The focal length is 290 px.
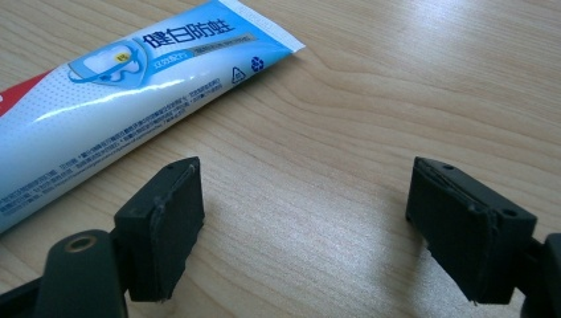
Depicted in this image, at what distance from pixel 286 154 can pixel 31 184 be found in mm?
86

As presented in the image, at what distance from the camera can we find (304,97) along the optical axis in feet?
0.435

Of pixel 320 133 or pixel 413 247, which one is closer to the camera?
pixel 413 247

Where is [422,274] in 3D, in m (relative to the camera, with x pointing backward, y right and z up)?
(-0.096, 0.048, -0.039)

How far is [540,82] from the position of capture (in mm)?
136

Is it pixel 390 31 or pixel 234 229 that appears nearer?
pixel 234 229

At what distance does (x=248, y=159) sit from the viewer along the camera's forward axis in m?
0.117

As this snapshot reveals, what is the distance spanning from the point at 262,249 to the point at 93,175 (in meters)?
0.074

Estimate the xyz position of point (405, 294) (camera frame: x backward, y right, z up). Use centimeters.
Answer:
(-9.3, 4.1, -4.4)

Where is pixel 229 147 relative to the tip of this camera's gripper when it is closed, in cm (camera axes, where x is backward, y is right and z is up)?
(-0.8, -3.0, 1.1)

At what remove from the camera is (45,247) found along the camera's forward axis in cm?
10.1

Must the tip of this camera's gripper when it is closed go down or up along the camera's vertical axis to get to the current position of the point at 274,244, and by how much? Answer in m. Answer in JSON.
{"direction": "down", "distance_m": 0.024}

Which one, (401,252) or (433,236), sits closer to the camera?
(433,236)

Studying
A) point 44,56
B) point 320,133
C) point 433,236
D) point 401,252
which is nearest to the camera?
point 433,236

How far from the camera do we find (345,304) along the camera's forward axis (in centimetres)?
9.2

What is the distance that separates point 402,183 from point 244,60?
83 mm

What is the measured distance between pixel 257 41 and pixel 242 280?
102 mm

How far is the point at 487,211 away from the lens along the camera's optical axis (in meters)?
0.060

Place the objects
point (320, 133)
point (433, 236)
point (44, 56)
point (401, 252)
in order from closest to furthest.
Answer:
point (433, 236)
point (401, 252)
point (320, 133)
point (44, 56)

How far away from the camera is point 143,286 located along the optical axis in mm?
62

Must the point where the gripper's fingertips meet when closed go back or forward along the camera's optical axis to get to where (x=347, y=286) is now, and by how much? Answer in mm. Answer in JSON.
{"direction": "back", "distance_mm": 18}

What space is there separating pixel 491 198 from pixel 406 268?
0.043 m

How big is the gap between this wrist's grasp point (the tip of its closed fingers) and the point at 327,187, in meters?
0.011

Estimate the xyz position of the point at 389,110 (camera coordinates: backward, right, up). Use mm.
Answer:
(-128, 49, 21)

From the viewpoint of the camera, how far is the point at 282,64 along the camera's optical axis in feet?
0.468

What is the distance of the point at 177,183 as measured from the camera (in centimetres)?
7.2

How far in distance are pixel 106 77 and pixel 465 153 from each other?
143 mm
